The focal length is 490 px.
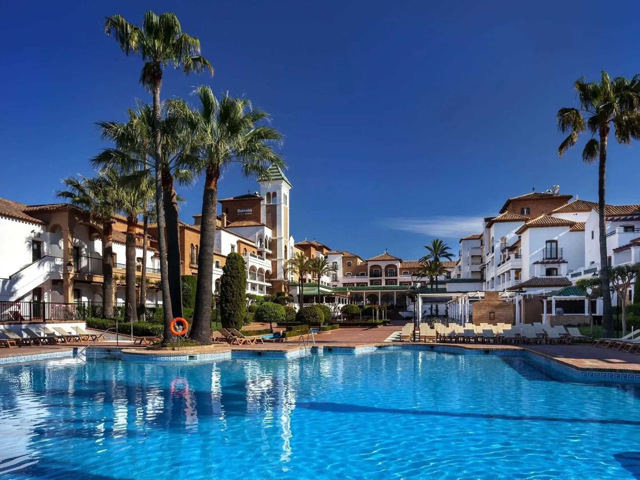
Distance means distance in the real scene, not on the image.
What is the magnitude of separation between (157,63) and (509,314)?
33.5 m

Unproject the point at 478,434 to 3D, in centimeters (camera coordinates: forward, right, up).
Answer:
(815, 266, -327)

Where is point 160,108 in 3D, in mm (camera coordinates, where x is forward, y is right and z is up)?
(19676, -6387, 5253)

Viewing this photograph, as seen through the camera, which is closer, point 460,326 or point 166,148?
point 166,148

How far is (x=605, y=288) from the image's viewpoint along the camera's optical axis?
21.2 m

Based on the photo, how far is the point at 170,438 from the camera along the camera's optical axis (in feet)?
26.3

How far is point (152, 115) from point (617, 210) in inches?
1449

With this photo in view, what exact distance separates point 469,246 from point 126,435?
71702mm

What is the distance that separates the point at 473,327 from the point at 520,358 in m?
6.53

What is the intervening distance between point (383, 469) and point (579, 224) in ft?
139

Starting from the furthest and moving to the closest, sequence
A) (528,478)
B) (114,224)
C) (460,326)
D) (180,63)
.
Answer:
1. (114,224)
2. (460,326)
3. (180,63)
4. (528,478)

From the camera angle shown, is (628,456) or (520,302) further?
(520,302)

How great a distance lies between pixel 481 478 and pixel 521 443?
6.02ft

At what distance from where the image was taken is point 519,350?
19.4 metres

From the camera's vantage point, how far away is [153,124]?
19.3 metres

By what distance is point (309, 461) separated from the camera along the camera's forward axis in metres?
7.02

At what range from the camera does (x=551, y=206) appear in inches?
2321

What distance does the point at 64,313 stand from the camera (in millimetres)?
26493

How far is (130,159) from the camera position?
64.8 ft

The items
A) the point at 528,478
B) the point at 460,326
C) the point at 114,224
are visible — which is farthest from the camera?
the point at 114,224

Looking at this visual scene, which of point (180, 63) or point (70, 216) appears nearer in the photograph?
point (180, 63)

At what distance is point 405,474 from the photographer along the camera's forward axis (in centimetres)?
647

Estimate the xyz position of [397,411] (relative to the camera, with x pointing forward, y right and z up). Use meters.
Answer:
(9.82, 1.57, -3.47)
